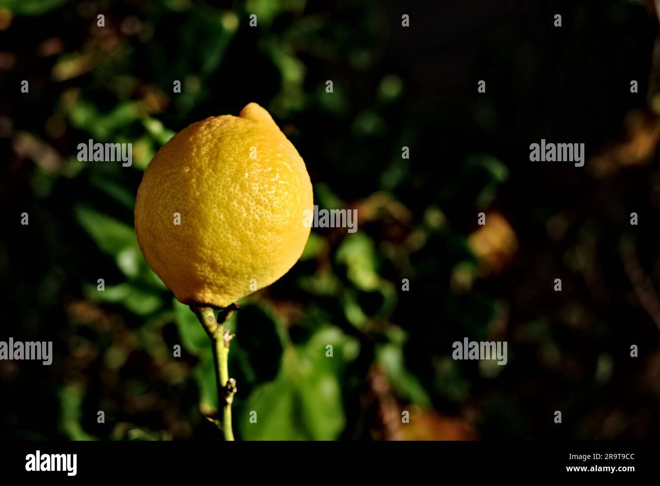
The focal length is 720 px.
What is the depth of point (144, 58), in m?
0.454
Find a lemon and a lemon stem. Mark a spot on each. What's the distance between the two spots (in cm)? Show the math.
Lemon: pixel (224, 208), depth ≈ 25.1 cm
Lemon stem: pixel (220, 360), depth ≈ 26.7 cm
Gap across the image ≈ 5.5 cm
Depth gap = 26.7 − 25.1 = 1.6 cm
Total distance = √(gap across the image² + depth gap²) = √(5.5² + 1.6²) = 5.7 cm
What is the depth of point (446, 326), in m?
0.471
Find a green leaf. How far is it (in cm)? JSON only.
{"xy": [302, 393], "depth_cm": 38.7}
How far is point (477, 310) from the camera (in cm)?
47.2
